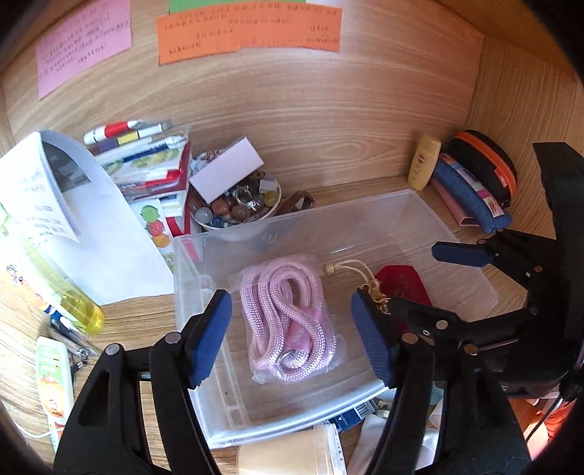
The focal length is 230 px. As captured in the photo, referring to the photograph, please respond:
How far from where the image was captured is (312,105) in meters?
0.25

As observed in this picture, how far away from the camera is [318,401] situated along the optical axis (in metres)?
0.15

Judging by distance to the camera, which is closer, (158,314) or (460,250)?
(460,250)

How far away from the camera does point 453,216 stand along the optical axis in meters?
0.32

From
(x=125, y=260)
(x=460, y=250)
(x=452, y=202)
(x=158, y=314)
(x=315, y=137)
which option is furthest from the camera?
(x=452, y=202)

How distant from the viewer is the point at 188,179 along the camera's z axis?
0.19 metres

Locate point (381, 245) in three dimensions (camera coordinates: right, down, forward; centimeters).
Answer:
(11.3, 1.2, 26.9)

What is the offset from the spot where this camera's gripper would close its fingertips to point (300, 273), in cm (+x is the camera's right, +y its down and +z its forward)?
(0.8, 0.1, 8.3)

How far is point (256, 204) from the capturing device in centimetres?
23.4

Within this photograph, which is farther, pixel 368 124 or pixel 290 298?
pixel 368 124

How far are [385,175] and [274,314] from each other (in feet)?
1.06

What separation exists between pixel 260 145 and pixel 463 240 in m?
0.34

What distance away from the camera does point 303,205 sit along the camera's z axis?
0.997ft

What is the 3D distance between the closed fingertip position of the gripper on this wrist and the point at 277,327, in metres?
0.06

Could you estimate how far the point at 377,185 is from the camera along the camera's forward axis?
1.186 ft

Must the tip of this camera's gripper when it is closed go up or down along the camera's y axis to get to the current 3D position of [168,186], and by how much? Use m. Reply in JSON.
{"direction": "up", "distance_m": 0.076}

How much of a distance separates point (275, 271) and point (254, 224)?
5.1cm

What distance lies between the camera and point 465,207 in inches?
11.11

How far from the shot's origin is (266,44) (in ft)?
0.59

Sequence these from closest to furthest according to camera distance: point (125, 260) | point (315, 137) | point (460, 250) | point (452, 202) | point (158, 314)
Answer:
point (460, 250) → point (125, 260) → point (158, 314) → point (315, 137) → point (452, 202)

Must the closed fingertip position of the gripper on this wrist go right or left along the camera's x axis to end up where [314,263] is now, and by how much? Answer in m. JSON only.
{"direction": "right", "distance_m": 0.022}

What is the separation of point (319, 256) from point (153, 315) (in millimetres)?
202

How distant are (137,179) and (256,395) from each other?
0.20 meters

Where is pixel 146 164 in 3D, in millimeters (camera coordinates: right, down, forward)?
(-115, -57, 144)

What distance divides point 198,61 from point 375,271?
311 mm

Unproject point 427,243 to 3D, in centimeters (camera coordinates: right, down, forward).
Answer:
(15.3, 0.8, 22.2)

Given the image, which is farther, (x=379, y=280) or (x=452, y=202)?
(x=452, y=202)
